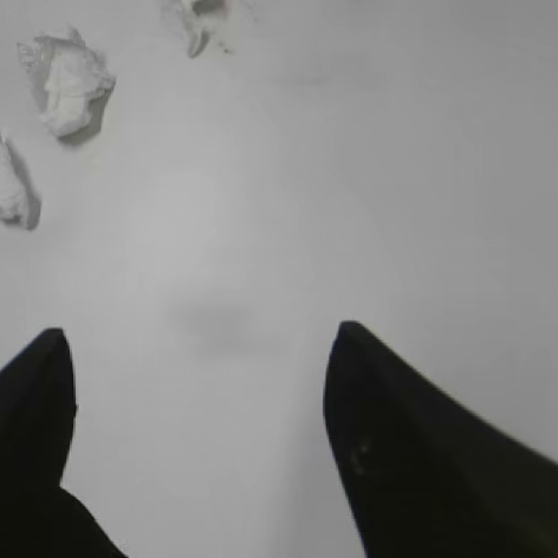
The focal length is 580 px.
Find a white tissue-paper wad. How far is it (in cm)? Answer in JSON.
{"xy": [66, 73], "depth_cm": 33.5}
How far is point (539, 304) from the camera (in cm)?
29.3
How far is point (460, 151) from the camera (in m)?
0.310
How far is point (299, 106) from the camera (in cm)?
33.0
